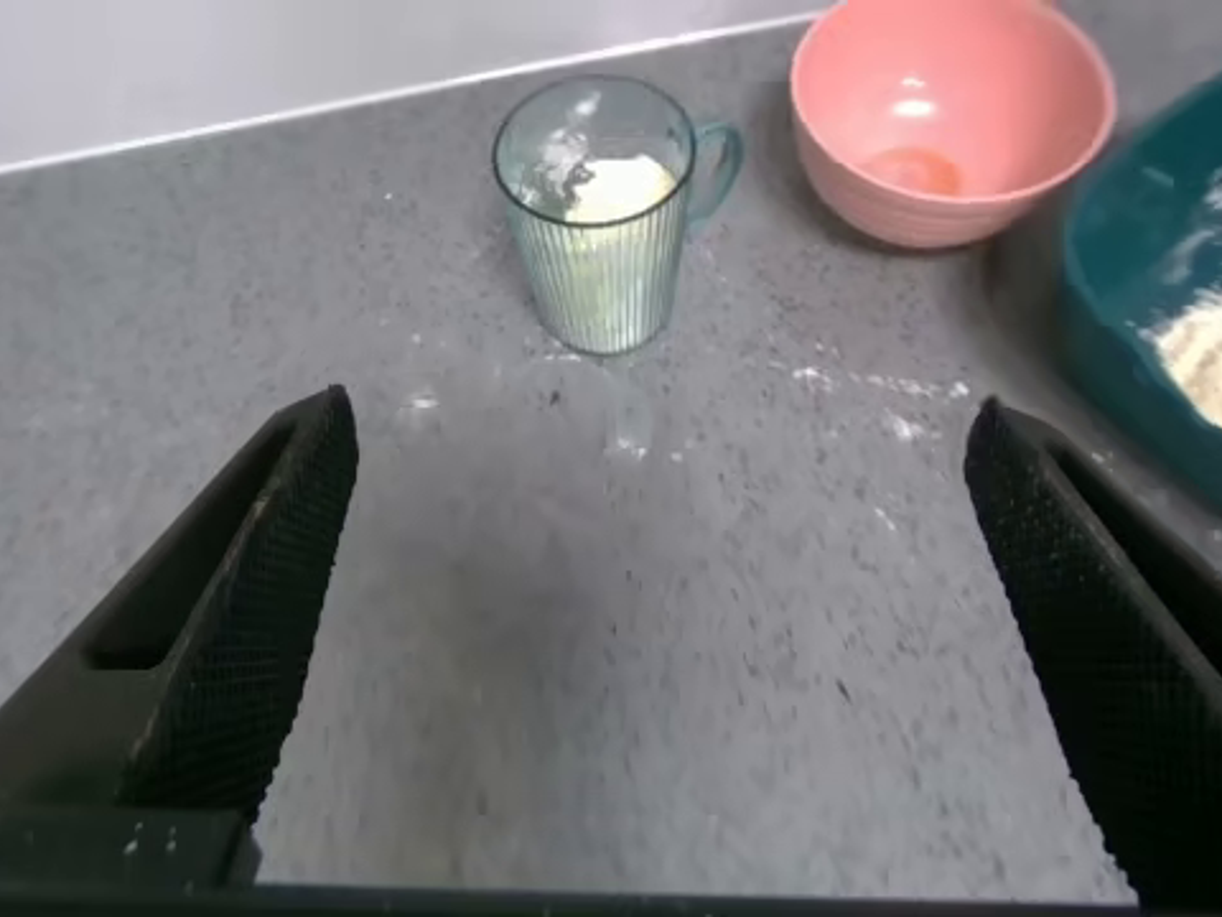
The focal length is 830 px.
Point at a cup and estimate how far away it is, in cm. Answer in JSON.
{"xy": [599, 141], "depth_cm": 37.2}
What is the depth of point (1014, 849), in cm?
31.5
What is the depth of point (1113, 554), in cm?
9.2
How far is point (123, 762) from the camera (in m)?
0.068
